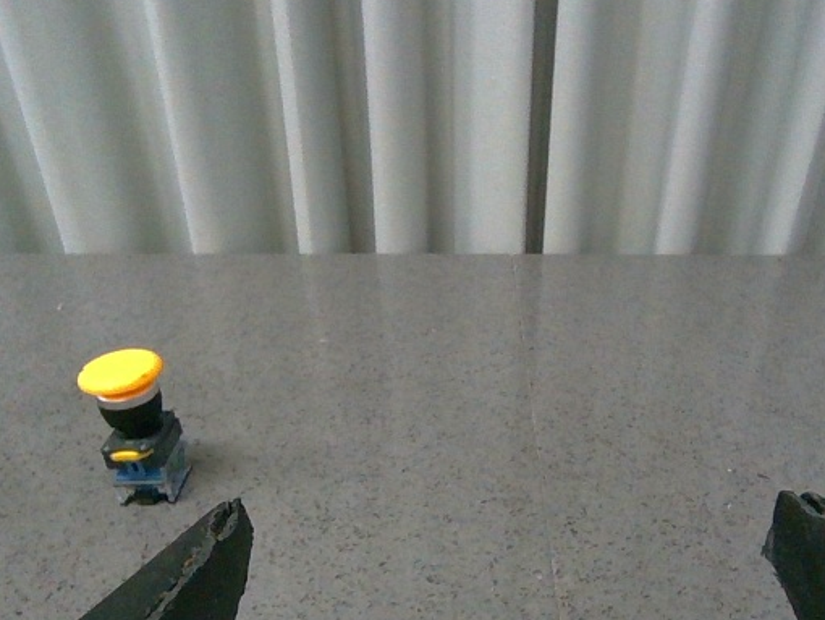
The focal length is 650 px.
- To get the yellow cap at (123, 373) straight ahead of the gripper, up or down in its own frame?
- Move down.
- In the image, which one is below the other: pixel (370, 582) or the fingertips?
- Pixel (370, 582) appears below the fingertips in the image.
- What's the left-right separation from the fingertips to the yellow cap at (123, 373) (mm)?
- Something like 164mm to the left.
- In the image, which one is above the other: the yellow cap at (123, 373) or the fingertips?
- The yellow cap at (123, 373) appears above the fingertips in the image.
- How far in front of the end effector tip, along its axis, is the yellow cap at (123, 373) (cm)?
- Estimated 19.8cm.
